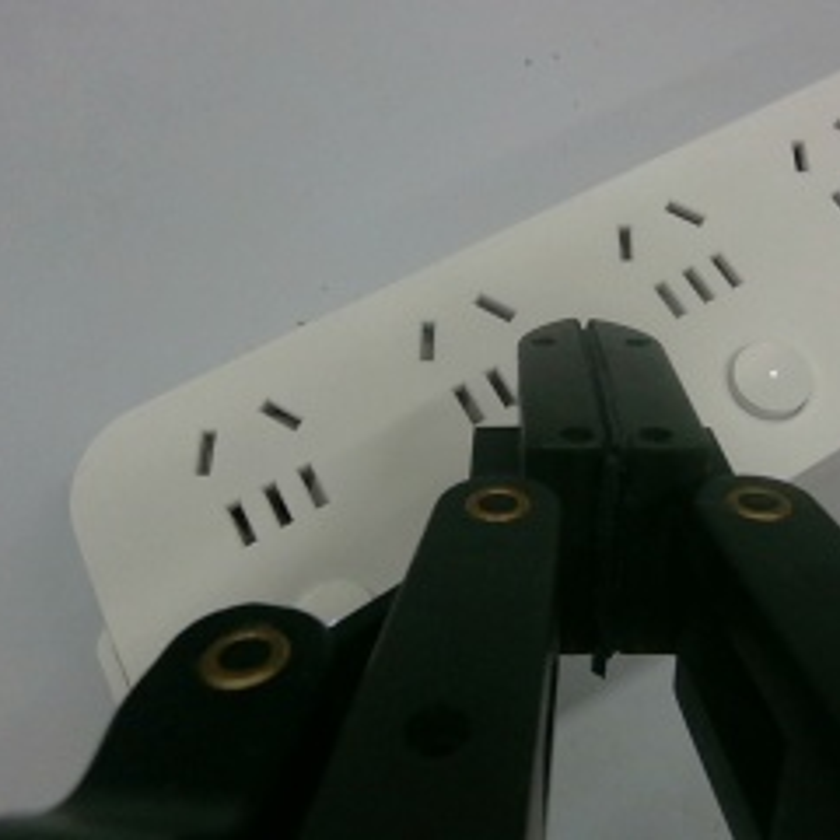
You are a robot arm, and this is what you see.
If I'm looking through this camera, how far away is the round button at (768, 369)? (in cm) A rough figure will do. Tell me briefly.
The depth is 13 centimetres.

